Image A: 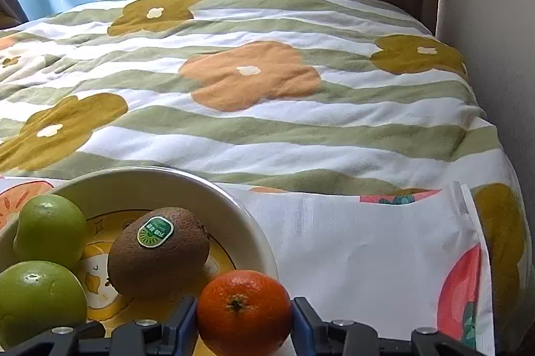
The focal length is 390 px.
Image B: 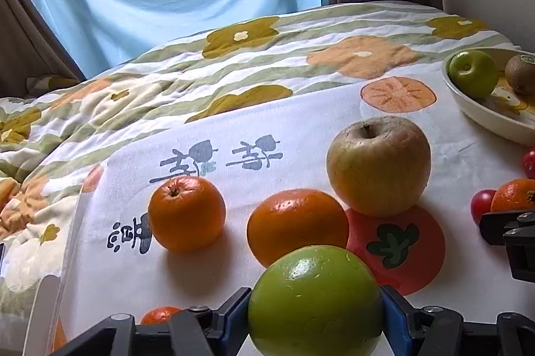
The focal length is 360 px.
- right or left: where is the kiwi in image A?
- Left
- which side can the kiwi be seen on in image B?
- Right
